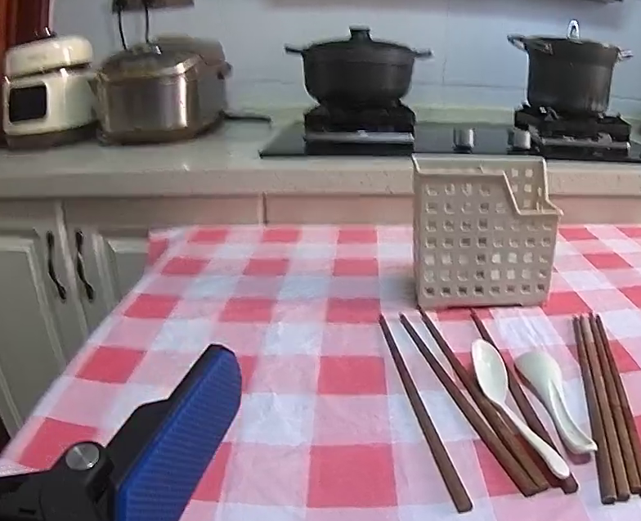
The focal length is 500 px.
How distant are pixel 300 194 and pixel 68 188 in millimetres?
411

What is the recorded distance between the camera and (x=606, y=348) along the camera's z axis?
40.4 centimetres

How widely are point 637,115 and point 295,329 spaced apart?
1.268 m

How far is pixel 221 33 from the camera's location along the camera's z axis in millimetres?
1231

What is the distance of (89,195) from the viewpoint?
2.580 ft

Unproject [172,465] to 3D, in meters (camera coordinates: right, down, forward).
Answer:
(-0.031, 0.040, 0.092)

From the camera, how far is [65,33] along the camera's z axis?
1257mm

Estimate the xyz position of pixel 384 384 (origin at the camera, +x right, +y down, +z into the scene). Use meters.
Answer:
(0.049, 0.101, 0.401)

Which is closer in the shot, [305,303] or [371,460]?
[371,460]

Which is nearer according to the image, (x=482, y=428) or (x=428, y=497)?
(x=428, y=497)

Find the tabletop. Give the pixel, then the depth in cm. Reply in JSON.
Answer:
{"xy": [288, 324], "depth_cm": 50.6}

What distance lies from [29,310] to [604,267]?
102.0 centimetres

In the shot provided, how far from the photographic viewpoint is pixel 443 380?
396 mm

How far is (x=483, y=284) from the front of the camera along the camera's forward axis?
1.627 feet

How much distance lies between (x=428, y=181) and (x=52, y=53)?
937mm

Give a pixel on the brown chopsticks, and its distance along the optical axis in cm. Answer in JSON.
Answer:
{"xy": [611, 410], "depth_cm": 32.7}

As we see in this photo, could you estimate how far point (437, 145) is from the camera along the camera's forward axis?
884 millimetres

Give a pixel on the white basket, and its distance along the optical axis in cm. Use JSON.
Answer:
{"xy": [483, 242], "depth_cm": 48.0}

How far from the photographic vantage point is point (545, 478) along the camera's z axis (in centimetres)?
28.2

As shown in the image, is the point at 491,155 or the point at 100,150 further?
the point at 100,150
